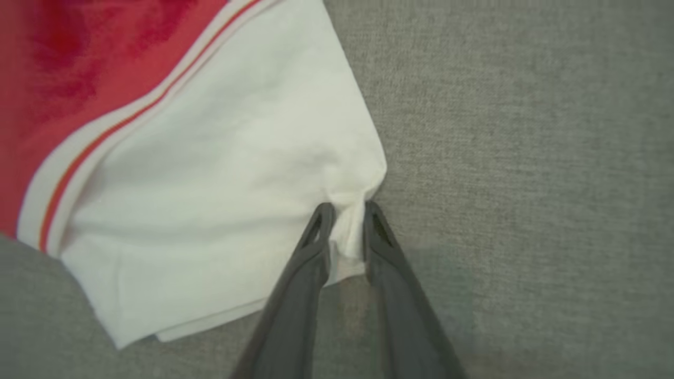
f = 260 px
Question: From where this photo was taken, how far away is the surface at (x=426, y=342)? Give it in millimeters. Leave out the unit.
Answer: 54

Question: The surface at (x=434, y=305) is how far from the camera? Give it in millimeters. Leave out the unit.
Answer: 87

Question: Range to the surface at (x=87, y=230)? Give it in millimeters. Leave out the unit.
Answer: 97

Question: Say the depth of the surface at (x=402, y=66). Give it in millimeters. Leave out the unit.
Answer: 101

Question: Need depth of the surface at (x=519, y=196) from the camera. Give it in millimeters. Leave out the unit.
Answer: 88

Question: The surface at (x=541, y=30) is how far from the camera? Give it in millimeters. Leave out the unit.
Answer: 98

